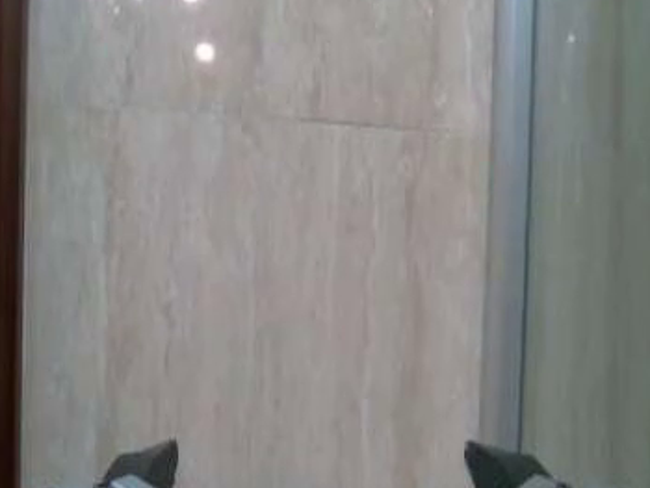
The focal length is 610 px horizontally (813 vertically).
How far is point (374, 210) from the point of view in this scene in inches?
27.15

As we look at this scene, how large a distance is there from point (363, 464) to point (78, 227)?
375 millimetres

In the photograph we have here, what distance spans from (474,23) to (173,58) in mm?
346

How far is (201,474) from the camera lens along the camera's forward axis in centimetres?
65.8

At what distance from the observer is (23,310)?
616 millimetres

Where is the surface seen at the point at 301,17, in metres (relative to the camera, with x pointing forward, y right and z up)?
(0.676, -0.027, 0.191)

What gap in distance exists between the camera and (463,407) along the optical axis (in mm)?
707

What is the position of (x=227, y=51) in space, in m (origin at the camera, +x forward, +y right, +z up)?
(0.663, -0.109, 0.161)

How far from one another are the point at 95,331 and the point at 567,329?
1.724 feet

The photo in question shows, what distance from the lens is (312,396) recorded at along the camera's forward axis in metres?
0.678

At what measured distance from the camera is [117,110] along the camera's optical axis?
643mm

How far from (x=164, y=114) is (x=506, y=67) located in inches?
15.30

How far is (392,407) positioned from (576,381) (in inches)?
8.56

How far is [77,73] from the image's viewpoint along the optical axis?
0.636m

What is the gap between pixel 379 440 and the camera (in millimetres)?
691

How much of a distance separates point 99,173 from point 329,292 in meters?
0.272

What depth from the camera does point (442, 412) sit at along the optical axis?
27.70 inches

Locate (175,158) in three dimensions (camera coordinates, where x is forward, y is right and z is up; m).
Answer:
(0.653, -0.165, 0.071)
